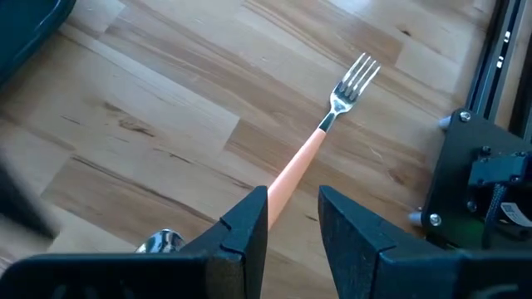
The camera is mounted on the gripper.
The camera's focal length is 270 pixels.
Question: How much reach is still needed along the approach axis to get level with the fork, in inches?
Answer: It's 7 inches.

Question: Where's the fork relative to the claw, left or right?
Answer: From what I can see, right.

